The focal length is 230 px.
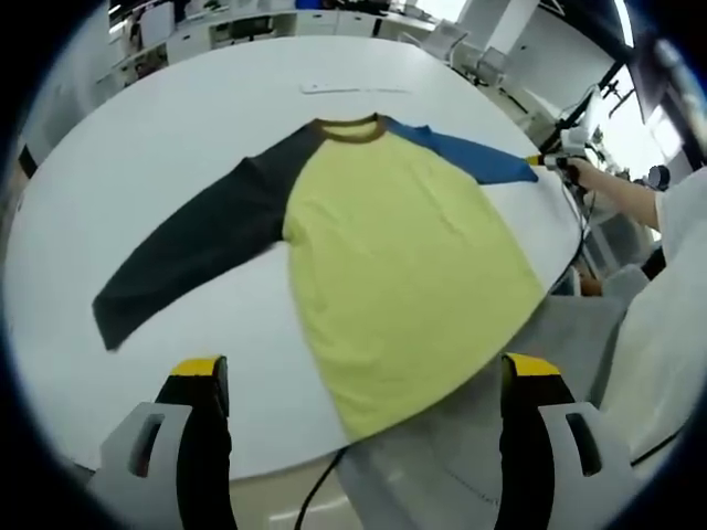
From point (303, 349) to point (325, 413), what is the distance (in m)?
0.07

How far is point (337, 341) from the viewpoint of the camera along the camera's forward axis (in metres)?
0.23

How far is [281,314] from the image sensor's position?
0.23 metres

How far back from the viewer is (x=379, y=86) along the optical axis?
0.47 meters

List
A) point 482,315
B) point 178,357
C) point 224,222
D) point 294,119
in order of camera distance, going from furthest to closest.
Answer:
1. point 294,119
2. point 482,315
3. point 224,222
4. point 178,357

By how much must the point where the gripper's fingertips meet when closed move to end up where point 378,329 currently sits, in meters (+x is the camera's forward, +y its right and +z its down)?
(0.117, 0.019, 0.024)

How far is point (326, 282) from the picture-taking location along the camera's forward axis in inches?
9.77

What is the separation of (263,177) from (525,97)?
520.7 cm

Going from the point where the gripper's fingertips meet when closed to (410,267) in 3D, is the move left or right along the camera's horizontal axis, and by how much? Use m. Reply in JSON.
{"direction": "right", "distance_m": 0.059}

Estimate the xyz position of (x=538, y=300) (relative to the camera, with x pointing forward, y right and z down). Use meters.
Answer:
(0.311, 0.296, 0.069)

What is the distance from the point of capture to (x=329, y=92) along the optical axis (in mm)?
414

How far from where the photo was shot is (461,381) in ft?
0.78

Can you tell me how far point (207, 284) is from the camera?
0.22 meters

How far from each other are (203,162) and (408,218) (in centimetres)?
32.2

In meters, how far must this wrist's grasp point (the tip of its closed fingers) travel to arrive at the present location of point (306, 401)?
0.13

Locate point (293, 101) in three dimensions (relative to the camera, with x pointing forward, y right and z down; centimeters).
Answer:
(37.7, -14.0, -31.9)

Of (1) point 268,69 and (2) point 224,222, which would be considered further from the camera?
(1) point 268,69

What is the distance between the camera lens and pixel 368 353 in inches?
9.02

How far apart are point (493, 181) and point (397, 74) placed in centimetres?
45.4

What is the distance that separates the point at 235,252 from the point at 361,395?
0.21m

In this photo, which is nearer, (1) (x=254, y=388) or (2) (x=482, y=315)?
(1) (x=254, y=388)

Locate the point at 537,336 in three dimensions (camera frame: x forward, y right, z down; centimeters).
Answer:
(29.1, 28.5, 12.5)

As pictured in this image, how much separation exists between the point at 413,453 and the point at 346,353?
0.15 m

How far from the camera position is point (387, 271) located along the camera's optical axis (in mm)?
270

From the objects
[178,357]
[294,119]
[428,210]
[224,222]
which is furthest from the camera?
[294,119]

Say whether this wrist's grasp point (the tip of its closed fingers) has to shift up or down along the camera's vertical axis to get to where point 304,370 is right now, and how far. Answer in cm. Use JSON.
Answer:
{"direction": "down", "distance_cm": 6.0}
